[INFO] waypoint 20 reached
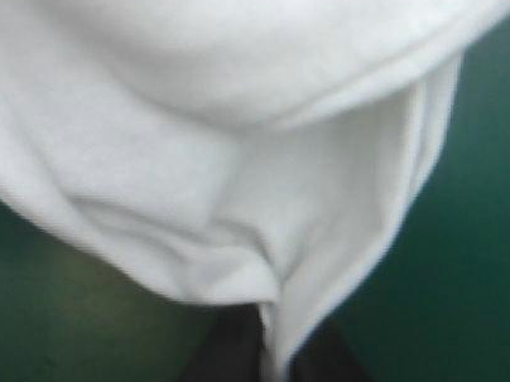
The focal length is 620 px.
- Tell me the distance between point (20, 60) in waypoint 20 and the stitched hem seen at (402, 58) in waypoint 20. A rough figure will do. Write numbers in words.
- sixty-two millimetres
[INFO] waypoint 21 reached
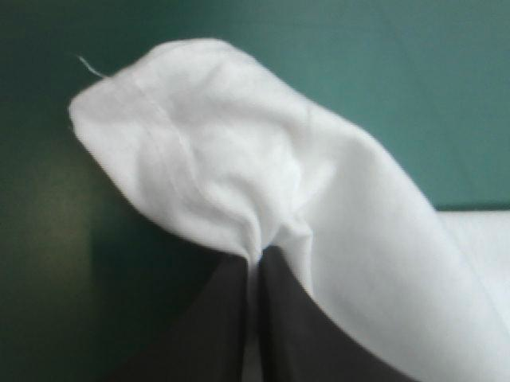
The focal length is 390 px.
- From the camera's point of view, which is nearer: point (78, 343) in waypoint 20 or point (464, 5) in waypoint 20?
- point (464, 5) in waypoint 20
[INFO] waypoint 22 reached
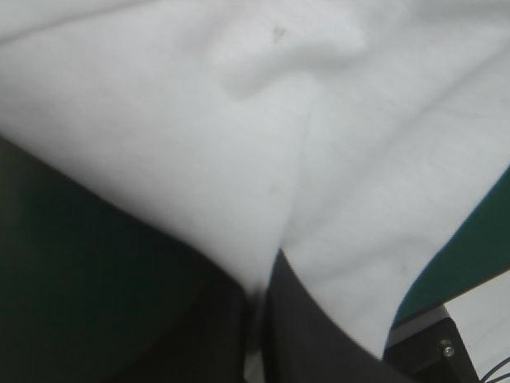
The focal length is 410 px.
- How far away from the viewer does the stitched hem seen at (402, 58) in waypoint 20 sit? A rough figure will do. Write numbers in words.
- ninety-six millimetres
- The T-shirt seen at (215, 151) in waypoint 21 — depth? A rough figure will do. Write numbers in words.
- one hundred fourteen millimetres
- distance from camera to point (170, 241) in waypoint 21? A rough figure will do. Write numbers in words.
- one hundred twenty-five millimetres
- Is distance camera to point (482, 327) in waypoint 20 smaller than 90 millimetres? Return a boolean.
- false
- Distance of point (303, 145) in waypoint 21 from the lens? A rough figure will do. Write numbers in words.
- one hundred seventeen millimetres
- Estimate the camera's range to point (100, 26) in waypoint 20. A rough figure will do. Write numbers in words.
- ninety-eight millimetres
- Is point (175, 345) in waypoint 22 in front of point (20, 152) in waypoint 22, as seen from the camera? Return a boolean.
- true
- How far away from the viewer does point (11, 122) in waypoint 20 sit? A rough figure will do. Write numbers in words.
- one hundred six millimetres
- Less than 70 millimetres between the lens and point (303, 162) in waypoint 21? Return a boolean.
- false
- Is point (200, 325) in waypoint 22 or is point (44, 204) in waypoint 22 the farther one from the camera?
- point (44, 204) in waypoint 22
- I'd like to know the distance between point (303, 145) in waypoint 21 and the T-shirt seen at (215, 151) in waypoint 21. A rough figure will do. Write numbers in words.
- twenty-six millimetres
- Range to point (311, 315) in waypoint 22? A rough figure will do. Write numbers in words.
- eighty-three millimetres
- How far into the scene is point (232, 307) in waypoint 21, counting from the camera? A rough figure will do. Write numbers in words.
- eighty-three millimetres
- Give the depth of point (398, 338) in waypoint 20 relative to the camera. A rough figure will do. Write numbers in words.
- one hundred fifteen millimetres
